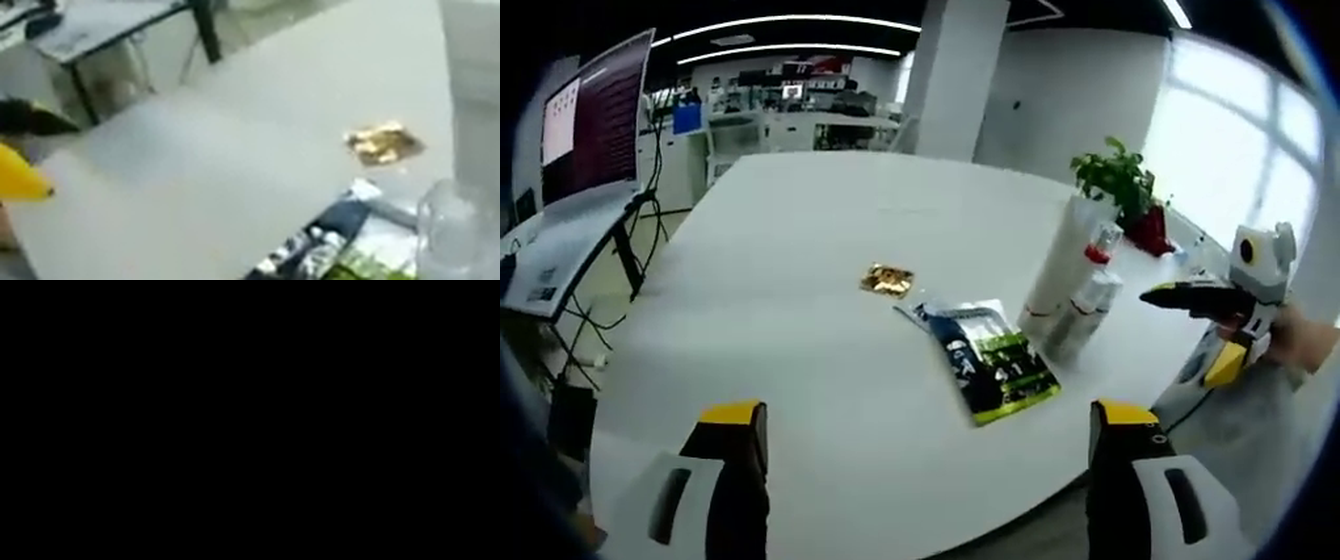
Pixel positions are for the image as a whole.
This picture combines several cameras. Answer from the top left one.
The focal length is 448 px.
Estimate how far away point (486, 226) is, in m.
0.163
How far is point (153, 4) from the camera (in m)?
0.684
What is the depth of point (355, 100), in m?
0.528
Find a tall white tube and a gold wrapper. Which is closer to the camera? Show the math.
Tall white tube: at (496, 108), depth ≈ 17.8 cm
Gold wrapper: at (382, 144), depth ≈ 43.4 cm
Depths: 17.8 < 43.4
Answer: tall white tube
